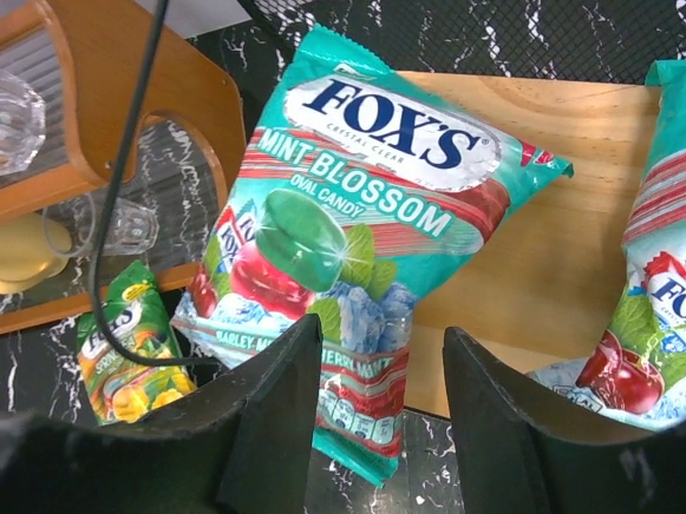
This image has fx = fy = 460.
Are the gripper and the teal mint bag at (371, 189) aligned to within 3.7 cm? Answer yes or no.
yes

In the approach direction, what's the distance between the fingertips and the teal mint bag at (371, 189)? In centimeters, please. Tell me briefly.
5.1 cm ahead.

